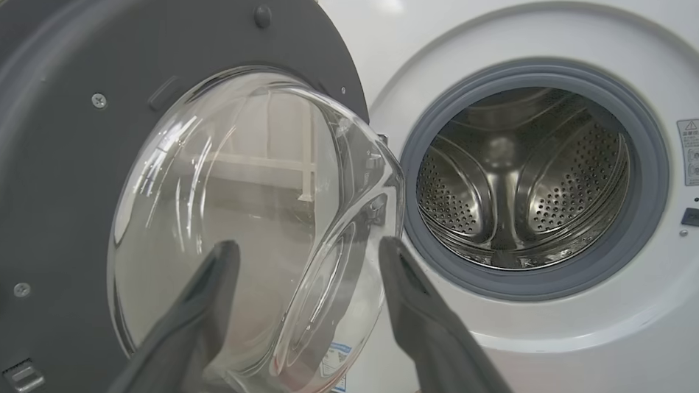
Prompt: Does pixel column 153, row 202 or pixel column 18, row 9 sit farther from the camera?
Response: Pixel column 153, row 202.

Prompt: checking depth order, the door at column 12, row 172 or pixel column 376, row 34 nearer the camera?
Response: The door at column 12, row 172.

Prompt: How far into the scene is pixel column 386, row 3, counting from the camera? Roughly is fine. Spell it out.
Response: Forty-five centimetres.

Prompt: How far does the camera sit from pixel column 229, row 210? Roughly is fine. Spell it out.
Response: Twenty-three centimetres.

